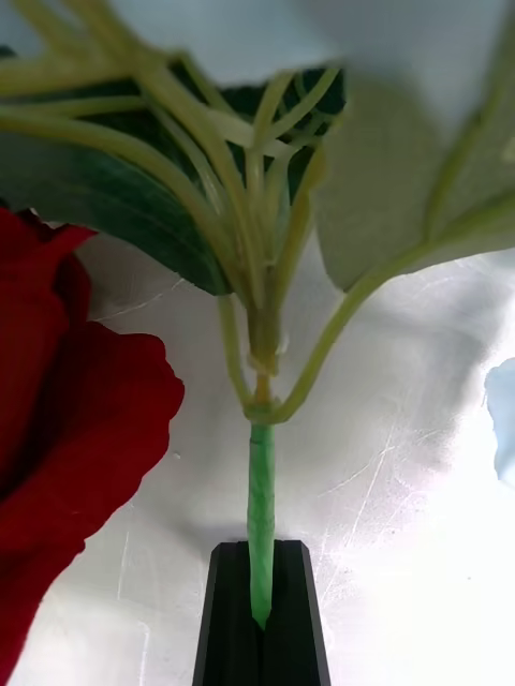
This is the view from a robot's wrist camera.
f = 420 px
Could you estimate how far the spot at pixel (143, 538) is from the camera?
103 mm.
What depth does the camera see the spot at pixel (494, 283) at?
89 mm.
For this image, determine the depth of the spot at pixel (365, 505).
100 mm.
Camera distance of the spot at pixel (114, 263)?
91 mm.
